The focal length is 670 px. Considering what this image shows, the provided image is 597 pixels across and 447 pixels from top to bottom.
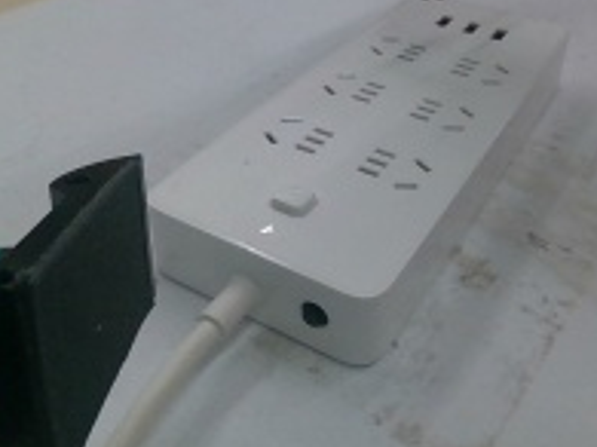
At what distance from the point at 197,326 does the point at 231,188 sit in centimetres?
4.9

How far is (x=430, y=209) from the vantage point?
0.21m

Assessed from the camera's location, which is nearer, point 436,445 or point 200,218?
point 436,445

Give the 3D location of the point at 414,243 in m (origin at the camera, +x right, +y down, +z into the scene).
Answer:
(0.035, 0.006, 0.199)

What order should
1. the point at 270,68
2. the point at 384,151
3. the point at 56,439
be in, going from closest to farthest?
the point at 56,439 → the point at 384,151 → the point at 270,68

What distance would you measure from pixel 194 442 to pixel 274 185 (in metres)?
0.08

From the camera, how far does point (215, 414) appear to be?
18.9 cm

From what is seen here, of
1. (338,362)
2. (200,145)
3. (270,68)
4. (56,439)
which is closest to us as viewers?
(56,439)

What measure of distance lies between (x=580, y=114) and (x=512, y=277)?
0.408 ft

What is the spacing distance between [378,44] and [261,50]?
0.278 feet

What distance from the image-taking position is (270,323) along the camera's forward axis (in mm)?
208

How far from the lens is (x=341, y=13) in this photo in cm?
40.2

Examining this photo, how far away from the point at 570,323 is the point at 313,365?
84mm

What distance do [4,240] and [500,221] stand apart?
184 millimetres

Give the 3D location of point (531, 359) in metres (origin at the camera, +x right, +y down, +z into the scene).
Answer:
(0.071, 0.041, 0.201)

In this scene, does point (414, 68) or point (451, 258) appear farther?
point (414, 68)

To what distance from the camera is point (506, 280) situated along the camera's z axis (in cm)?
22.7

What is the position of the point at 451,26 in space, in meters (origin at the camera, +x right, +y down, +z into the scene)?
(0.075, -0.096, 0.317)

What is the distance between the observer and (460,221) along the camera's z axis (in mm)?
234

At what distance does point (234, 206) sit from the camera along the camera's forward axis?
0.21m

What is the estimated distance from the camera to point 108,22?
392 mm

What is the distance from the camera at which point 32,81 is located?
0.34m

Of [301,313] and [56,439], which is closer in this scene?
[56,439]
